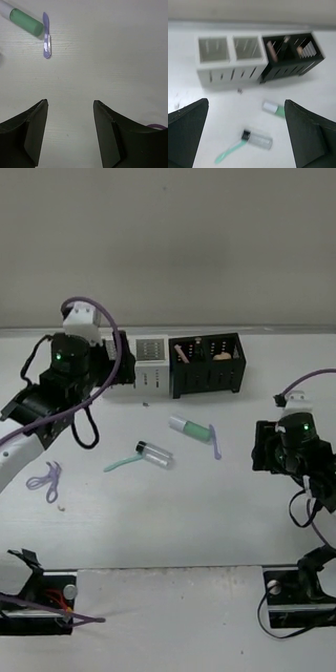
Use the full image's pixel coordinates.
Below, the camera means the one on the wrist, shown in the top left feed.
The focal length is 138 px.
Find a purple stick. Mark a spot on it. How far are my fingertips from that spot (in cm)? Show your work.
Where the fingertips would meet: pixel (69, 102), depth ≈ 14.9 cm
Purple stick: pixel (46, 36), depth ≈ 31.2 cm
Forward = object depth - fingertip depth = 31.2 - 14.9 = 16.3 cm
Right of the fingertips ≈ -5.3 cm
Down from the fingertips ≈ -12.6 cm
Distance = sqrt(forward^2 + right^2 + down^2) = sqrt(16.3^2 + (-5.3)^2 + (-12.6)^2) = 21.3 cm
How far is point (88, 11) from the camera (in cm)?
30.1
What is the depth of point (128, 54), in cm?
29.1
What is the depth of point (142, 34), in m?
0.287
